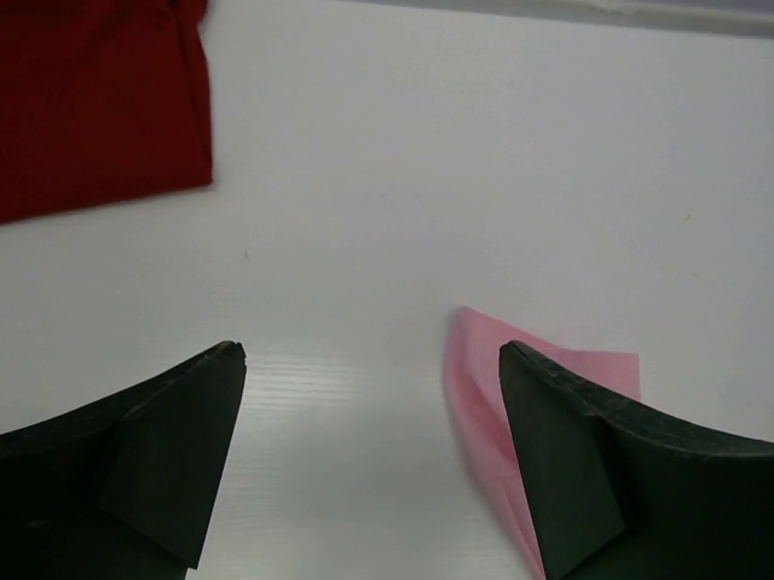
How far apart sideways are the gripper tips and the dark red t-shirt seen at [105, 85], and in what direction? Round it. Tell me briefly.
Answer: Around 21 cm to the left.
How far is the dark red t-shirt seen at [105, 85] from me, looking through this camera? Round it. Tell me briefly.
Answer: Somewhere near 35 cm.
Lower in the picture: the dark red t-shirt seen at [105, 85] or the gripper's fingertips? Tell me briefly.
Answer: In the picture, the gripper's fingertips appear lower than the dark red t-shirt seen at [105, 85].
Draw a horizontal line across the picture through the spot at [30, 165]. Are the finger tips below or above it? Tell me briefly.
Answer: In the picture, the finger tips are below the spot at [30, 165].
